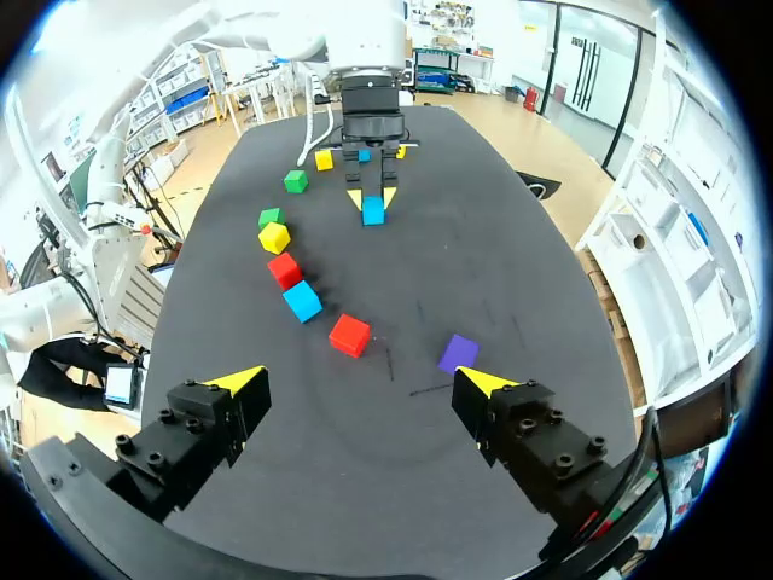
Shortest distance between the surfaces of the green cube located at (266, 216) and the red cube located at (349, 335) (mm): 187 millimetres
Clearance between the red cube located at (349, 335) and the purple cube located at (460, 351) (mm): 74 millimetres
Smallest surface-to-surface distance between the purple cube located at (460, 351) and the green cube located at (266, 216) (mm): 283 millimetres
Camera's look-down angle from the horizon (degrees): 59°
